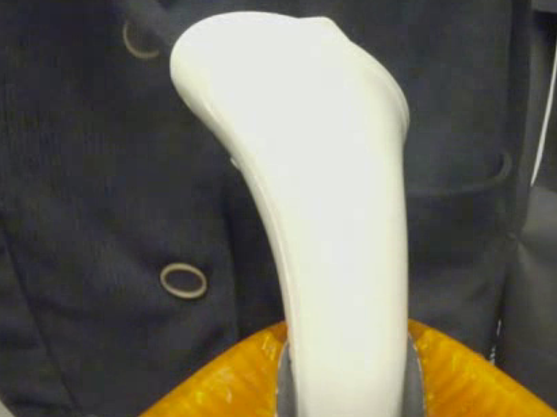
[INFO] depth reading for the hanging jacket @ (45, 102): 6.0 inches
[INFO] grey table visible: no
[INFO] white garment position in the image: white garment not visible
[INFO] d(the point at (216, 389), the steamer @ (323, 225)): 2.4 inches
